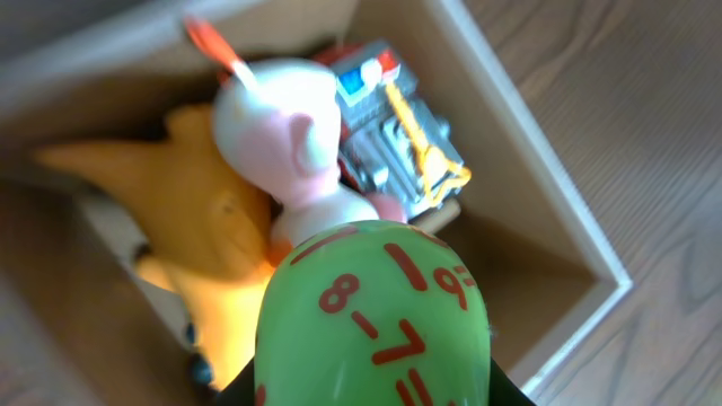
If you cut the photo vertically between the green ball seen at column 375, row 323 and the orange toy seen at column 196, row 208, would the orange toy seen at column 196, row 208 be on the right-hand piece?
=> no
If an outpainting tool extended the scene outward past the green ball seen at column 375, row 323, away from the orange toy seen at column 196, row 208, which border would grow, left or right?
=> right
